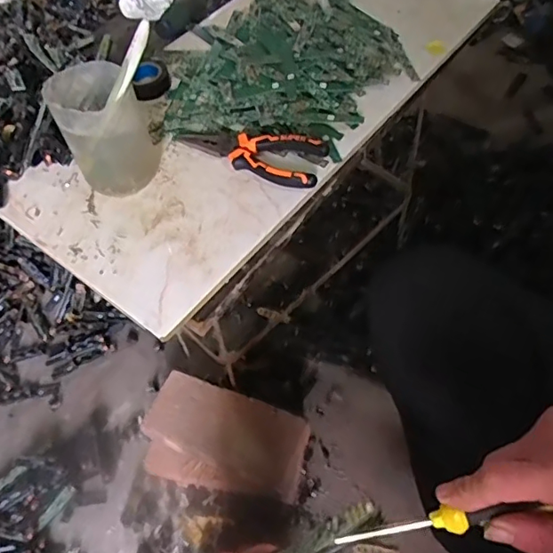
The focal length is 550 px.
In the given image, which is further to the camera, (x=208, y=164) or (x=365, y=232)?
(x=365, y=232)

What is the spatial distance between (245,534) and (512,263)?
0.534 m

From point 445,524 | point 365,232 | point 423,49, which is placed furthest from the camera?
point 365,232

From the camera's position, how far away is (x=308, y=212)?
54.2cm

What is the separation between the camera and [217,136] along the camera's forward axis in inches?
22.31

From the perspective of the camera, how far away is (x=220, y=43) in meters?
0.674

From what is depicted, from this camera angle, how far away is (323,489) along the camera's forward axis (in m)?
0.786

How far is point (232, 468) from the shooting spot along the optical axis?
0.727m

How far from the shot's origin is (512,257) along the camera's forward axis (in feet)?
2.627

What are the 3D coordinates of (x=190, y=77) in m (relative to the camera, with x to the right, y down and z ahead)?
(-0.100, -0.231, 0.638)

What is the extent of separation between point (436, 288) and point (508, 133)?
0.750m

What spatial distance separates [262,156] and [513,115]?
790 mm

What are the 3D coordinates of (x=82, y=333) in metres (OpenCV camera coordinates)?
(-0.339, 0.100, 0.955)

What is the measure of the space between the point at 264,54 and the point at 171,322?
1.141ft

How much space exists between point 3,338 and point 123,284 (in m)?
0.594

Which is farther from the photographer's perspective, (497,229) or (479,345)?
(497,229)

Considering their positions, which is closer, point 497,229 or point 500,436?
point 500,436

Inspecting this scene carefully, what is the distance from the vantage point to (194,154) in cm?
57.4

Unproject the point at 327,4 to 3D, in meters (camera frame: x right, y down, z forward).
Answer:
(0.066, -0.352, 0.707)

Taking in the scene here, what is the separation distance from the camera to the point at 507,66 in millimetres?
1166

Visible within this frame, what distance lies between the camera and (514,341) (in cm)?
44.3

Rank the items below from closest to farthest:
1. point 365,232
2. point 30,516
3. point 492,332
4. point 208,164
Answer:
1. point 492,332
2. point 208,164
3. point 30,516
4. point 365,232

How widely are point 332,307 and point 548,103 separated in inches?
25.48
